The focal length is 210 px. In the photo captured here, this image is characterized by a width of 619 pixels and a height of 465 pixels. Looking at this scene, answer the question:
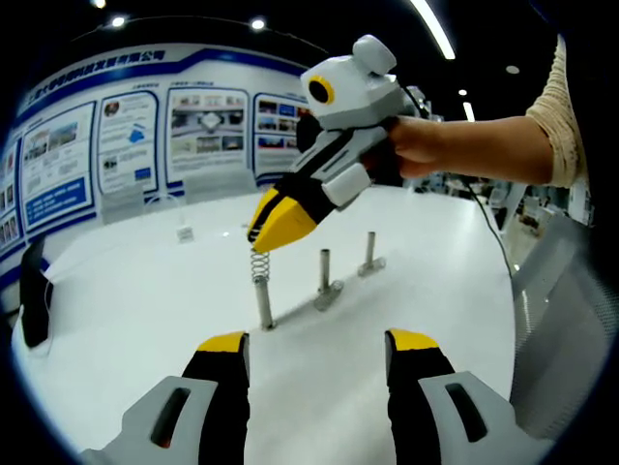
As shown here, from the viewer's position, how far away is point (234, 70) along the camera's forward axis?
1628 mm

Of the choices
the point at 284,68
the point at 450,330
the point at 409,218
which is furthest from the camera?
the point at 284,68

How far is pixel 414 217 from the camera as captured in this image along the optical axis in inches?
25.34

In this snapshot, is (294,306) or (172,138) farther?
(172,138)

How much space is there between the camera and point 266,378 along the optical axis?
0.137 meters

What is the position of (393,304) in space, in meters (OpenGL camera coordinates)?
(0.098, -0.082, -0.228)

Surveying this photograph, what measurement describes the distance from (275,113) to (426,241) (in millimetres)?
2439

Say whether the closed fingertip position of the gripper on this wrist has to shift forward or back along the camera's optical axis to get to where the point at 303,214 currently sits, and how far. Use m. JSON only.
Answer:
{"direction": "forward", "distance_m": 0.022}

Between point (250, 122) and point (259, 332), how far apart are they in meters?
2.389

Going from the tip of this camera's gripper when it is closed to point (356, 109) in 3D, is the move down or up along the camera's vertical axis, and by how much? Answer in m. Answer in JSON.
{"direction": "up", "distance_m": 0.154}

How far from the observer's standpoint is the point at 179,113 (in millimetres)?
1436

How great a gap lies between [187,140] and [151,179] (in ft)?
1.710

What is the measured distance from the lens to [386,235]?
1.515 ft

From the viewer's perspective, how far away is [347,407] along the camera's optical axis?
4.37 inches

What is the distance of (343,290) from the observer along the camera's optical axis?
261 mm

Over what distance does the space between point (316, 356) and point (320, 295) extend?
3.59 inches

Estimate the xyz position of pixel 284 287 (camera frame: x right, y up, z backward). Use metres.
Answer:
(-0.037, -0.066, -0.267)

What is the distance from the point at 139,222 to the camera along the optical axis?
602 millimetres

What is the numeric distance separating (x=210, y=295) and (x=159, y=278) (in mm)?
118

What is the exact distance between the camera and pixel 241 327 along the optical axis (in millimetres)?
191

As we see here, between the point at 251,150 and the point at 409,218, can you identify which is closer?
the point at 409,218

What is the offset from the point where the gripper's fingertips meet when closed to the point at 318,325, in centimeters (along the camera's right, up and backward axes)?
(0.3, -3.3, -8.6)

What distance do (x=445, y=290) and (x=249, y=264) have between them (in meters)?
0.309

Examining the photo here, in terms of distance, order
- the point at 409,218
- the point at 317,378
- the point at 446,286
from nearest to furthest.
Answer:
the point at 317,378 < the point at 446,286 < the point at 409,218

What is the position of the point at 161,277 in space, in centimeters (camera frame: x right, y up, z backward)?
(-24.8, -6.6, -26.5)

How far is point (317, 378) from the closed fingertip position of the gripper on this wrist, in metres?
0.060

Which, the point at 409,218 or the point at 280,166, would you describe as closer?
the point at 409,218
